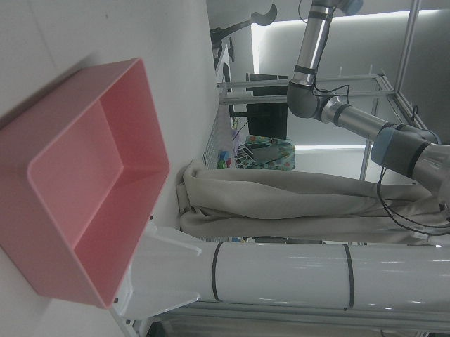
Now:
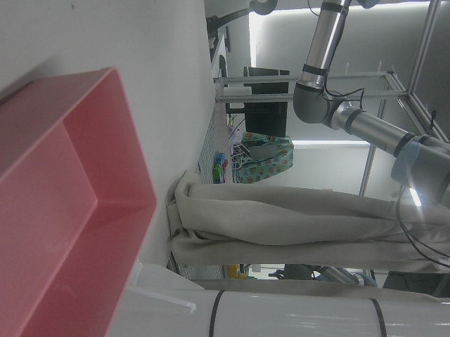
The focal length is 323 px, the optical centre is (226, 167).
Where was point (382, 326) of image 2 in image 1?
[349, 262]
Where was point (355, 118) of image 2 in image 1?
[342, 111]
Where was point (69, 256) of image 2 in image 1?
[104, 204]
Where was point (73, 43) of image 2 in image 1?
[107, 42]
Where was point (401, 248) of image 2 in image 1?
[381, 221]
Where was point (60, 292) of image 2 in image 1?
[99, 225]
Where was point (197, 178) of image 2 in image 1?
[203, 166]
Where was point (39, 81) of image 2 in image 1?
[86, 68]
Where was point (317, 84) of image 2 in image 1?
[307, 82]
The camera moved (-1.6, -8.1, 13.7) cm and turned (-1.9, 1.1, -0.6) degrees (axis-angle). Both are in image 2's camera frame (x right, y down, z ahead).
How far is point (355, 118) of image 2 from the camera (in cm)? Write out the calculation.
In image 1: (342, 111)
Lens distortion: small
Corrected for the turn = (342, 111) rotated by (1.9, -1.1, 0.6) degrees = (336, 102)
Shift in x = 336 - 355 = -19 px
Pixels from centre = 336 - 226 = 110 px
Depth = (focal length * move right - pixels from centre * move ahead) / shift = (323 * (-1.6) - 110 * 13.7) / (-19) = (-516.8 - 1507) / (-19) = -2023.8 / (-19) = 106.5 cm
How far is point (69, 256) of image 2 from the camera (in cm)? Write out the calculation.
In image 1: (104, 204)
Lens distortion: small
Corrected for the turn = (104, 204) rotated by (1.9, -1.1, 0.6) degrees = (97, 192)
Shift in y = 192 - 256 = -64 px
Pixels from centre = 192 - 167 = 25 px
Depth = (focal length * move down - pixels from centre * move ahead) / shift = (323 * (-8.1) - 25 * 13.7) / (-64) = (-2616.3 - 342.5) / (-64) = -2958.8 / (-64) = 46.2 cm
